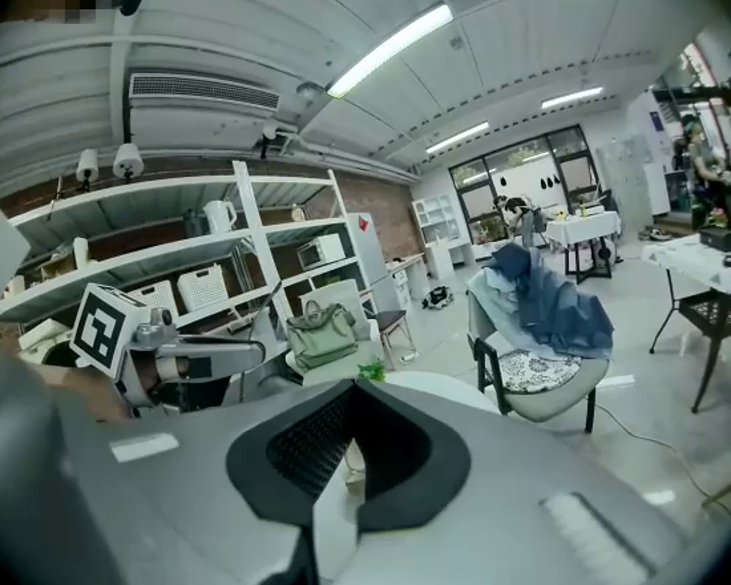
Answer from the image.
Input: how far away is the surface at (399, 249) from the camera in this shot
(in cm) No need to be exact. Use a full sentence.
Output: From the viewpoint of this photo, the surface at (399, 249) is 397 cm away.
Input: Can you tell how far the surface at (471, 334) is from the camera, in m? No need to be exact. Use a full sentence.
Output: Measured from the camera, the surface at (471, 334) is 0.69 m away.
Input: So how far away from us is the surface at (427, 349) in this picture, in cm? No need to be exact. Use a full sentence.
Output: Seen from the camera, the surface at (427, 349) lies at a depth of 180 cm.
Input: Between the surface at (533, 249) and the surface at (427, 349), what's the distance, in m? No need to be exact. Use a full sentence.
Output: The 3D distance between the surface at (533, 249) and the surface at (427, 349) comes to 1.34 m.
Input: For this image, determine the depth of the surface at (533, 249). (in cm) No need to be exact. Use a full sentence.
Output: The surface at (533, 249) appears at a camera distance of 65 cm.
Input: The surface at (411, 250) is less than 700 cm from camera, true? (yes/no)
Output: Yes
